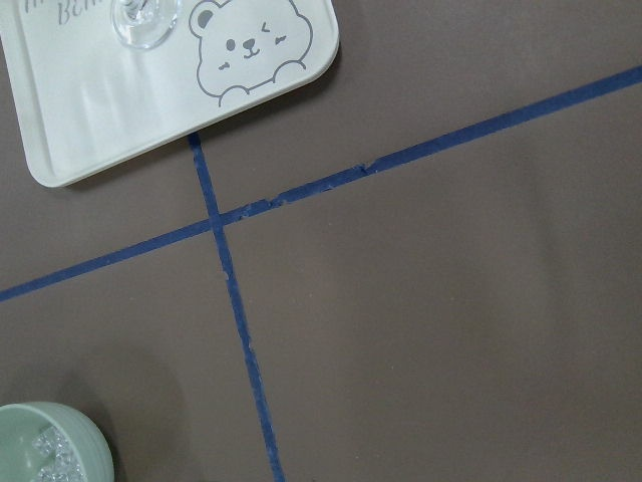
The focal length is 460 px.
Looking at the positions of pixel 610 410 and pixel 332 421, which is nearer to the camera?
pixel 610 410

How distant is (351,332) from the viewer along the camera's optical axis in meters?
0.345

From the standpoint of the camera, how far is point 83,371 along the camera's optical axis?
16.67 inches

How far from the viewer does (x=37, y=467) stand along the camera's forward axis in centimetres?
42.2

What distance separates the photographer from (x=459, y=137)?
32.2 cm

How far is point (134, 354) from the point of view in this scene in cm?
40.6

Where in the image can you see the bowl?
(41, 428)

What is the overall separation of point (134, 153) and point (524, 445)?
0.370 m

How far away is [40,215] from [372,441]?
14.33 inches

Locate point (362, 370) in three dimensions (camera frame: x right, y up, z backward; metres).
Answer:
(0.030, -0.096, -0.343)

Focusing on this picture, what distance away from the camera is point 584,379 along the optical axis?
298mm

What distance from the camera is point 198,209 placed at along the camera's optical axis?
1.268 feet

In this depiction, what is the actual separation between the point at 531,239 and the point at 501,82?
0.108 meters

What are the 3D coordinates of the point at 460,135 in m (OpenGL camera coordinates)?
(0.096, 0.072, -0.322)

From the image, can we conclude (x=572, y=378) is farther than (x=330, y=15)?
No

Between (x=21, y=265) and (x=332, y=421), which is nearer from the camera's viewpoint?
(x=332, y=421)

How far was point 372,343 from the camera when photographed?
34.1 centimetres

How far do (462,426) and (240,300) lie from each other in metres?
0.190
